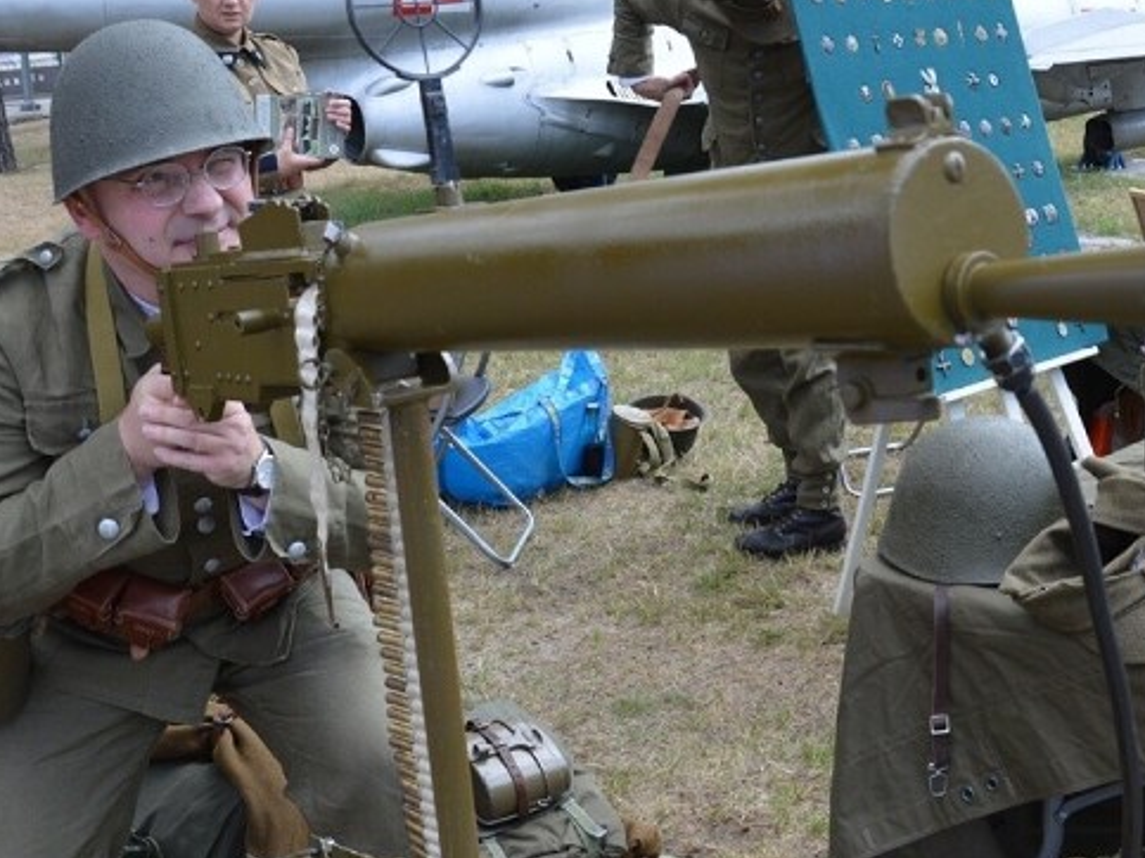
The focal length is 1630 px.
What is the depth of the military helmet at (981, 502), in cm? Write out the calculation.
Edges: (888, 509), (1062, 511)
Actual size ≈ 25.9 cm
Apparent size = √((1062 - 888)² + (511 - 509)²) = 174 px
Depth = focal length · actual size / apparent size = 1630 · 25.9 / 174 = 242.6 cm
